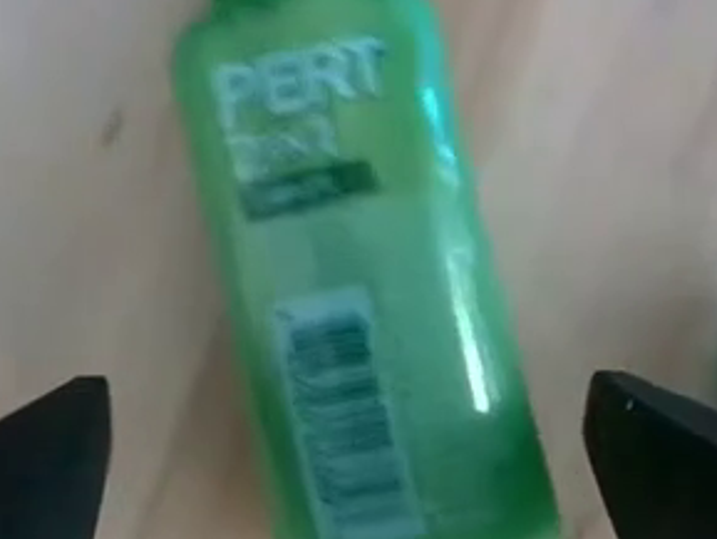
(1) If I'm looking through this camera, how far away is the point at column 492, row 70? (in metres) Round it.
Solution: 0.13 m
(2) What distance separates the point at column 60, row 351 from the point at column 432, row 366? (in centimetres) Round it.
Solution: 6 cm
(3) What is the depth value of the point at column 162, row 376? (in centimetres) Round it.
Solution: 12 cm
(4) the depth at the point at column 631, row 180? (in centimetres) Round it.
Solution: 13 cm
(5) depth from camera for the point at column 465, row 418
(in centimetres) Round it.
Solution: 10 cm
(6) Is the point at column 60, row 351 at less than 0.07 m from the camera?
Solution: no
